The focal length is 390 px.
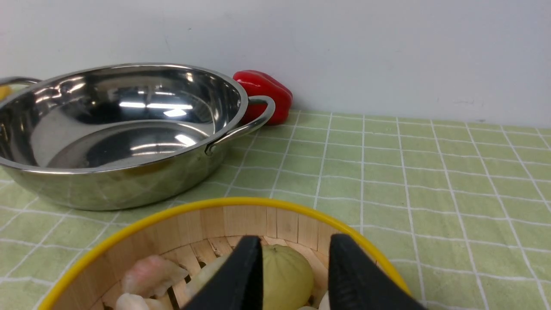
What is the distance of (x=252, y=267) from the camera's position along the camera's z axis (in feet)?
0.308

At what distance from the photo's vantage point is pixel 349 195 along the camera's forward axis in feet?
1.375

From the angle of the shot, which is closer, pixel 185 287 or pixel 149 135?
pixel 185 287

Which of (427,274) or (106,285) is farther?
(427,274)

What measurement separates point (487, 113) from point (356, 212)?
0.957ft

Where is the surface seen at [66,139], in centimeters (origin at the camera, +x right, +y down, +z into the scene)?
(-26.8, -2.8, 48.4)

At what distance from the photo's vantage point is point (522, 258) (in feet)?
1.125

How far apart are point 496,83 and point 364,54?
17.9cm

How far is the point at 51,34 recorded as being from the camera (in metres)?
0.594

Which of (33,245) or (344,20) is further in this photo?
(344,20)

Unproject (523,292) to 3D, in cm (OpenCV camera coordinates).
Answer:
(19.0, 10.4, 31.1)

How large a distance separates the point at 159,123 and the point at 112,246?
0.294 metres

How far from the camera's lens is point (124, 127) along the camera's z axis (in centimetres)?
53.1

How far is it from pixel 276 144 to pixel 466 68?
27.2 cm

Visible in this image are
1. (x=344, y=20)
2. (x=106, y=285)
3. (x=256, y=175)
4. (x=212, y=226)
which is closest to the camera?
(x=106, y=285)

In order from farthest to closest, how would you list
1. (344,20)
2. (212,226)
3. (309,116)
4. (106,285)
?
(309,116), (344,20), (212,226), (106,285)

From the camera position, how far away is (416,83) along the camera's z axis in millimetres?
545

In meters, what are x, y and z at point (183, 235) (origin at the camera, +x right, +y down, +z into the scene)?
(-0.079, 0.058, 0.308)

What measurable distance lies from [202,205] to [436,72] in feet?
1.257

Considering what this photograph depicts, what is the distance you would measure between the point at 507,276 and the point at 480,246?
36 millimetres

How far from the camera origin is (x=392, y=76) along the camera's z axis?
1.787ft

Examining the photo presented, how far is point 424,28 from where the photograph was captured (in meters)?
0.501

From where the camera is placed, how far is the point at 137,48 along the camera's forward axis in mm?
585
